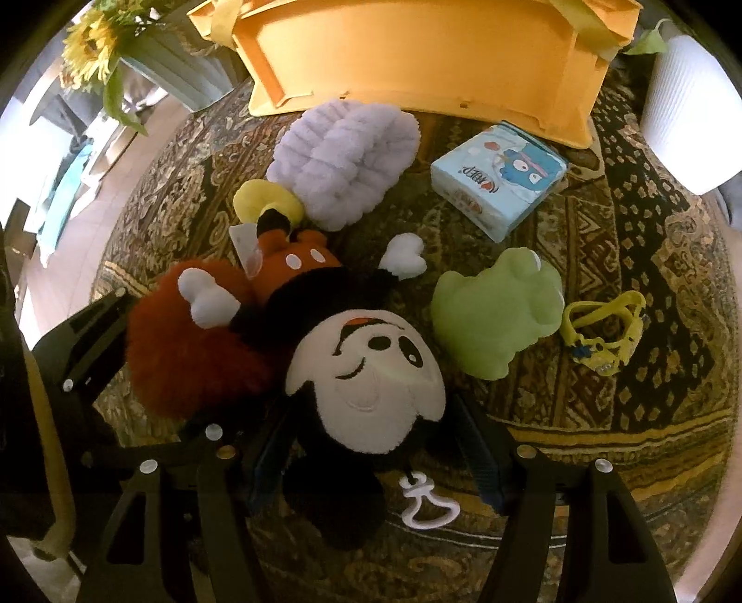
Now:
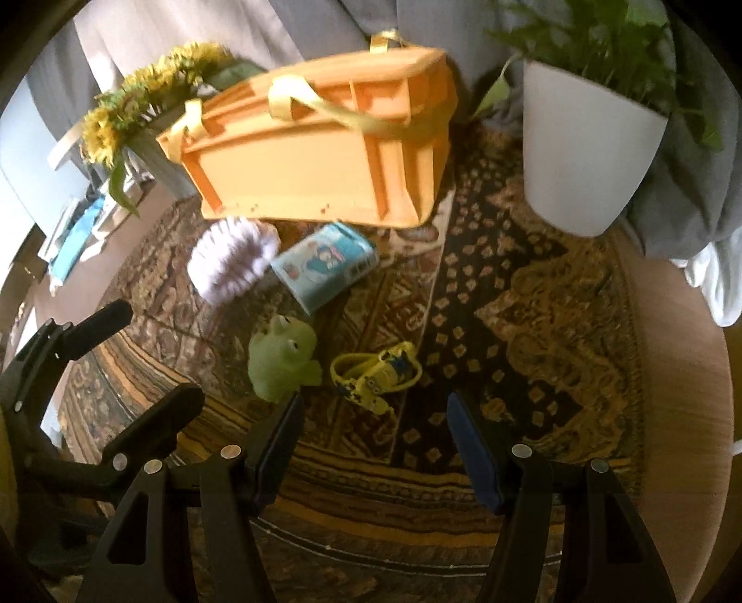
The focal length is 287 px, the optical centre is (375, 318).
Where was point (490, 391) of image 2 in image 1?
[671, 343]
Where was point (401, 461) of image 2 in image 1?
[618, 425]
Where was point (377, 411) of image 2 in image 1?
[606, 373]
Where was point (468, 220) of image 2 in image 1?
[613, 152]
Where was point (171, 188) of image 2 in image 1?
[189, 96]
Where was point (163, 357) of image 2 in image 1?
hidden
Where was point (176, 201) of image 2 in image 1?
[194, 113]
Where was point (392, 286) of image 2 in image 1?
[578, 215]
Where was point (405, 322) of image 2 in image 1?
[603, 261]
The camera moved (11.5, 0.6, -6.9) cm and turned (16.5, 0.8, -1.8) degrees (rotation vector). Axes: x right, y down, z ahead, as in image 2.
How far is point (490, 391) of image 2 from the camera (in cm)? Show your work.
Same point in image 1: (671, 343)
Lens distortion: too large to triangulate
Depth by eye ≈ 16.9 cm
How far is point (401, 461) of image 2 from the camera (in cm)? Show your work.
Same point in image 1: (618, 425)
Lens distortion: too large to triangulate
Depth by eye ≈ 15.6 cm
